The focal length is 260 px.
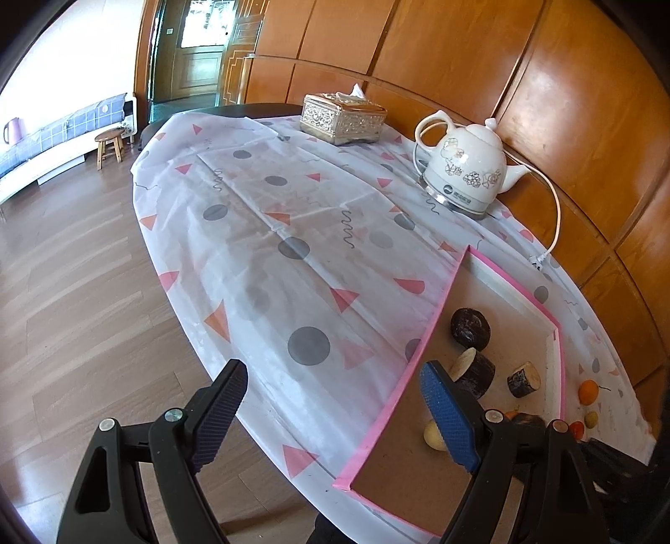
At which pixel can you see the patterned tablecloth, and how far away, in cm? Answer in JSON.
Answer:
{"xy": [293, 251], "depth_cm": 24.5}

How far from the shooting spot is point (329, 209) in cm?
31.2

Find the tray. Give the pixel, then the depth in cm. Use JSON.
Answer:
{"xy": [394, 402], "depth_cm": 14.7}

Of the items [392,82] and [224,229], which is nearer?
[224,229]

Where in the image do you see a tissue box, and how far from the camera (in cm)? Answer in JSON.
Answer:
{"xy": [344, 115], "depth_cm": 43.7}

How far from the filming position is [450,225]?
1.186ft

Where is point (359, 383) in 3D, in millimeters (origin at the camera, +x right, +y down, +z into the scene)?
(19, 68, 179)

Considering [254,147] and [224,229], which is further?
[254,147]

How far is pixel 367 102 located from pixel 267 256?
488 mm

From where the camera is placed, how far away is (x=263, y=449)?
155mm

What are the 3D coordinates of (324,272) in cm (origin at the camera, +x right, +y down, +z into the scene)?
(-0.8, -1.7, 23.8)

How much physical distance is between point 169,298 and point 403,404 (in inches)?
8.76

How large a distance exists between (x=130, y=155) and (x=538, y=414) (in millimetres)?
2348

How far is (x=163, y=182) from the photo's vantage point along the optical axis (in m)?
0.278

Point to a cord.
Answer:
(557, 222)

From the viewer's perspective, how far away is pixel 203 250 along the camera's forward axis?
0.227 m

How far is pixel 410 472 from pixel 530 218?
0.573m

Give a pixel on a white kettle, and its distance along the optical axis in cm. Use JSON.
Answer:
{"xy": [465, 172], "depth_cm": 37.4}

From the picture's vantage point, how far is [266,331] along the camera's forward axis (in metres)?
0.191

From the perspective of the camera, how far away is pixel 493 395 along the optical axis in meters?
0.194

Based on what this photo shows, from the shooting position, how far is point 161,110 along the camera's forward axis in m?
2.111

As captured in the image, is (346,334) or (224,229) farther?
(224,229)
